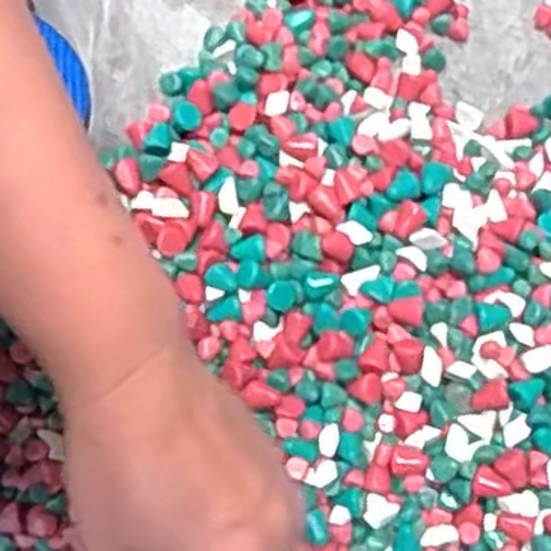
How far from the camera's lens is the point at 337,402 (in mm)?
419

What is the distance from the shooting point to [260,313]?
43.4 cm

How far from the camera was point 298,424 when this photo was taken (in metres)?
0.410

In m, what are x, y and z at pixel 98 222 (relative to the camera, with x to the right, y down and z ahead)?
(-0.056, -0.016, 0.310)

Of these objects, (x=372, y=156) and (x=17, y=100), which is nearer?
(x=17, y=100)

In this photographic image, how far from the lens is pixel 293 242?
444 millimetres

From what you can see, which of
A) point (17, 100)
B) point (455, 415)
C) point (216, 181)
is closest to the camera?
point (17, 100)

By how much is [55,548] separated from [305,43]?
10.73 inches

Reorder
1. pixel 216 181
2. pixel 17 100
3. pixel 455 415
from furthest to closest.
pixel 216 181
pixel 455 415
pixel 17 100

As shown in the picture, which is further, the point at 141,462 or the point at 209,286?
the point at 209,286

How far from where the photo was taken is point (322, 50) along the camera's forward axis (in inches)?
19.21

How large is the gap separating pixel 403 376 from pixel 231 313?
0.276ft

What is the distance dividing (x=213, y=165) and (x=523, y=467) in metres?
0.200

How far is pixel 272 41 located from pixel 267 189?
0.081 metres

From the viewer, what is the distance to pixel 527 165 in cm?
46.1

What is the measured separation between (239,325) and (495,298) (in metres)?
0.119

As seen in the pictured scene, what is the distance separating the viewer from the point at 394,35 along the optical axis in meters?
0.497

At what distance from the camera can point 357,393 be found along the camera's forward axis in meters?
0.418

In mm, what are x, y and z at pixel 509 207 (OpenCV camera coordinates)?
(112, -33, 447)

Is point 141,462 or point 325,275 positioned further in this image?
point 325,275

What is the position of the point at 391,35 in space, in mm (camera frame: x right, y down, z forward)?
(61, -122, 497)

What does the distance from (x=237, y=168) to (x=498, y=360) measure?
15.3 centimetres

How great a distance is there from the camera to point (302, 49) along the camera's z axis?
48.6cm
